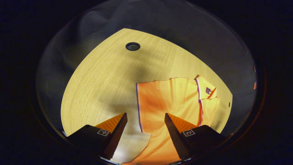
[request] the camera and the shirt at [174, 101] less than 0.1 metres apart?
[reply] No
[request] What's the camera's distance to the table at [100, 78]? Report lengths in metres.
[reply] 0.19 metres
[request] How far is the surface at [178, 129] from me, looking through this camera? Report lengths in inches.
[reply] 3 inches
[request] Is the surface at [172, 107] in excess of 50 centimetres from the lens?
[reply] No
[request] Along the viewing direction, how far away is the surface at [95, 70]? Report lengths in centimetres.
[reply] 19 centimetres
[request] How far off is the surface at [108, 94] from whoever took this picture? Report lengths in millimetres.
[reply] 184 millimetres
